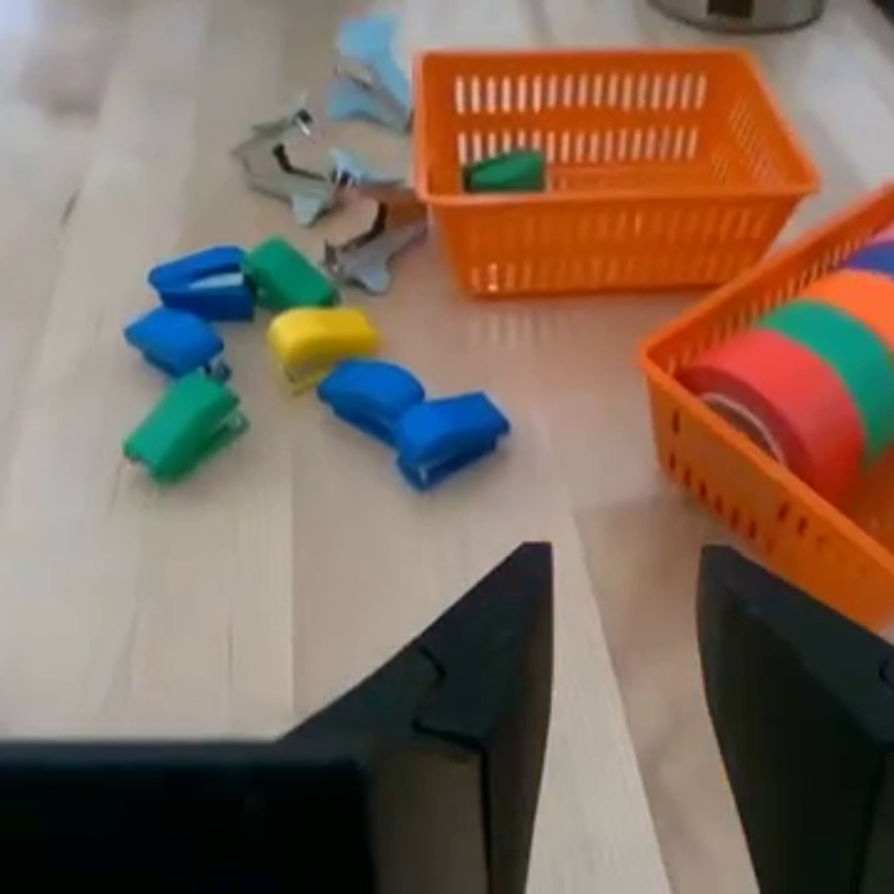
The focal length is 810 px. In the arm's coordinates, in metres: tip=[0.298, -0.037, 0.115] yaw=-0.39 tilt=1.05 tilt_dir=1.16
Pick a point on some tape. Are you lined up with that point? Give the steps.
Tape: pixel (860, 336)
Where the gripper would land if lowered vertically: (583, 832)
Offset right in the picture ≈ 0.082 m
Offset up in the picture ≈ 0.126 m
Picture right, in the arm's axes = (cos(yaw), sin(yaw)) = (cos(-0.39), sin(-0.39)) = (0.925, -0.380)
Picture up, in the arm's axes = (-sin(yaw), cos(yaw)) = (0.380, 0.925)
Move = offset right × picture right + offset up × picture up = 0.082 × (0.925, -0.380) + 0.126 × (0.380, 0.925) = (0.124, 0.085) m
Goal = tip + move = (0.298, -0.037) + (0.124, 0.085) = (0.422, 0.048) m
Distance to move = √(0.124² + 0.085²) = 0.150 m
Lined up (within 0.02 m)? 0.150 ≥ 0.02, so no
